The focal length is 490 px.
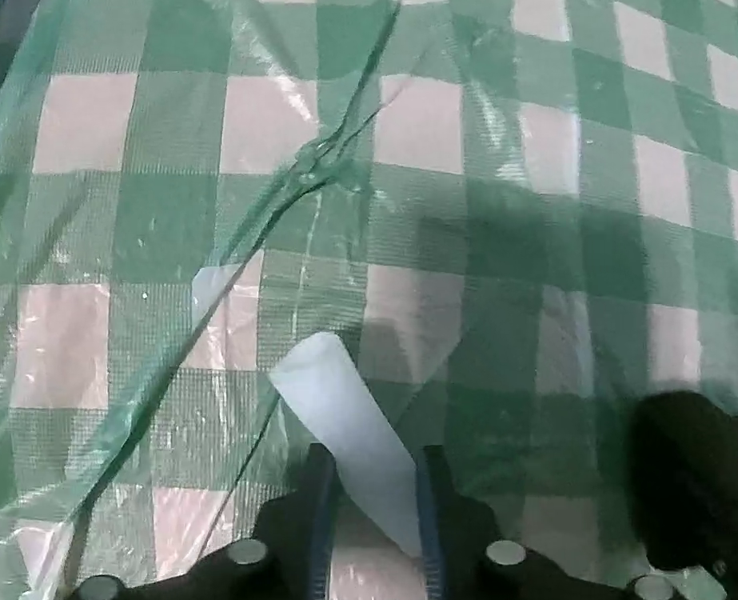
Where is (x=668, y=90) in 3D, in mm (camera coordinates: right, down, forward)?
(111, -81, 147)

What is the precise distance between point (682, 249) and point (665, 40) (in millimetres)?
89

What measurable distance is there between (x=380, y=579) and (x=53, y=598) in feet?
0.289

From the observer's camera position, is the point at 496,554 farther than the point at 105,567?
No

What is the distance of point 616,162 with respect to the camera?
140mm

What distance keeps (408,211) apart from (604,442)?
0.276 ft

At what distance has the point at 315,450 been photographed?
106 millimetres

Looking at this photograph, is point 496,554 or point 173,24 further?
point 173,24

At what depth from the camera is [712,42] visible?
0.500 feet

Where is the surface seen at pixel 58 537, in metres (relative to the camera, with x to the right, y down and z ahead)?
(-0.079, 0.059, 0.095)

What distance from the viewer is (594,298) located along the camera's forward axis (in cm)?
13.1

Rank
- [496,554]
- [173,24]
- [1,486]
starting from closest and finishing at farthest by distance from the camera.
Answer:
[496,554] < [1,486] < [173,24]

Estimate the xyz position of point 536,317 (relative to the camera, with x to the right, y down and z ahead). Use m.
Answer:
(0.045, 0.004, 0.127)

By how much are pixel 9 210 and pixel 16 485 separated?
73 mm

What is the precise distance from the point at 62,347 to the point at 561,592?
11.9 cm

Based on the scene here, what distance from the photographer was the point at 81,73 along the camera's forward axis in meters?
0.114

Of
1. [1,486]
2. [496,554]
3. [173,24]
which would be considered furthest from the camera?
[173,24]

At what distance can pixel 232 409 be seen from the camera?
110 millimetres

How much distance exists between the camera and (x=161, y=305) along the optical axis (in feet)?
0.367

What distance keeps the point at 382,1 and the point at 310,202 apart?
73 mm

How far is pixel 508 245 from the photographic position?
13.0cm

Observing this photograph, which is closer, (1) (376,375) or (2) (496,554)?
(2) (496,554)

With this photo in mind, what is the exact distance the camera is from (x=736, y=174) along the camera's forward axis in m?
0.147
